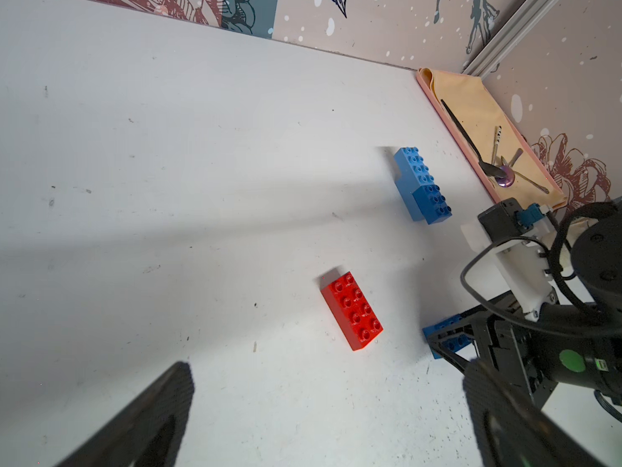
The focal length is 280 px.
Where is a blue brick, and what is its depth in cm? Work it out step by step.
Pixel: (429, 197)
Opposite edges: (421, 186), (441, 220)
Size in the image = √((441 - 421)² + (220 - 186)²) = 39 px
True size ≈ 5.1 cm
Depth = focal length × true size / size in the image = 280 × 5.1 / 39 = 36.6 cm
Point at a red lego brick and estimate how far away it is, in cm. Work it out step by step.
Pixel: (354, 314)
Opposite edges: (337, 320), (368, 303)
Size in the image = √((368 - 337)² + (320 - 303)²) = 35 px
True size ≈ 3.5 cm
Depth = focal length × true size / size in the image = 280 × 3.5 / 35 = 28.0 cm
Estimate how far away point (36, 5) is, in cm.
30.9
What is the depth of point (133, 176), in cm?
26.7
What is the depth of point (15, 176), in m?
0.227
